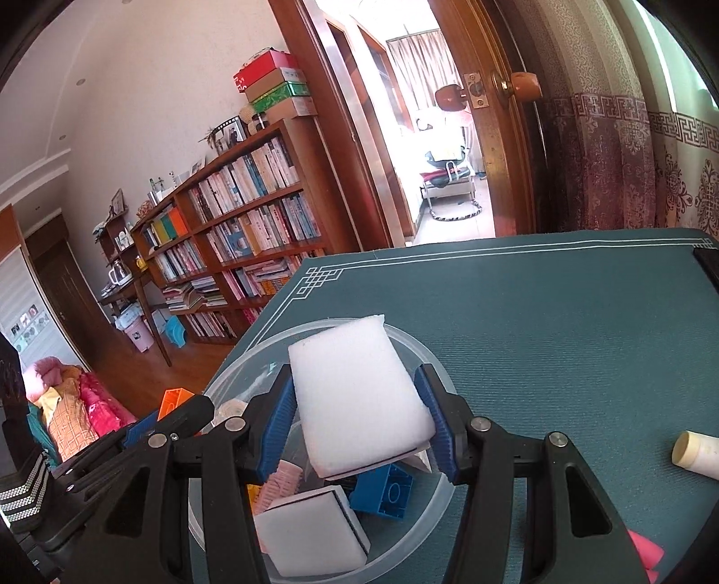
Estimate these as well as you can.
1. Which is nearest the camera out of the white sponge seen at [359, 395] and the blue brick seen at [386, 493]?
The white sponge
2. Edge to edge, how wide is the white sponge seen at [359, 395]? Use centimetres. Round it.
4cm
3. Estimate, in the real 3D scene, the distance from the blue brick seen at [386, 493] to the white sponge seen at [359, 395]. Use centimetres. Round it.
7cm
